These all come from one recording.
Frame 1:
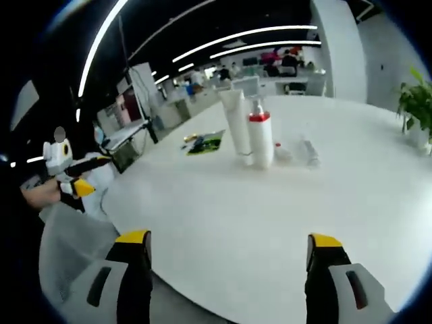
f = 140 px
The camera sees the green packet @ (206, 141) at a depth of 52.3 cm.
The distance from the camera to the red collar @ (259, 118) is 25.5 cm.
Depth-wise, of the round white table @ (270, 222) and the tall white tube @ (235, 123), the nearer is the round white table.
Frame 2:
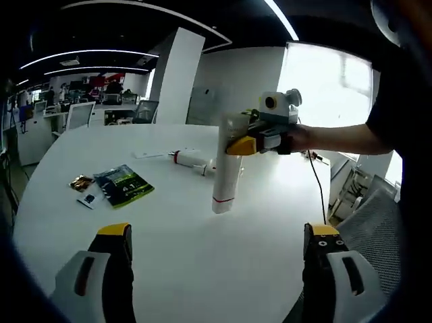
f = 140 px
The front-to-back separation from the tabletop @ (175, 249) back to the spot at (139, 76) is 426.0 cm.
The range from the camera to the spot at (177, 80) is 249.9 cm.
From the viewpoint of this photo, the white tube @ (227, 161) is 22.8 cm away.
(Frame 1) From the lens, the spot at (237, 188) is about 30.1 cm away.
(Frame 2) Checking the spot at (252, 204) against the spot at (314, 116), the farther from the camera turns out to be the spot at (314, 116).
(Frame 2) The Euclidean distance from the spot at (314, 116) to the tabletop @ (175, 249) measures 253.9 cm.
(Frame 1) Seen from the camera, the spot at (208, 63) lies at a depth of 407.6 cm.
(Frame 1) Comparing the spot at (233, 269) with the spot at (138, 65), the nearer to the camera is the spot at (233, 269).
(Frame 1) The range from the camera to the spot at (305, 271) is 13.5 cm.
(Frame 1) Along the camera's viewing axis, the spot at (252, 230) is 21.5 cm out.
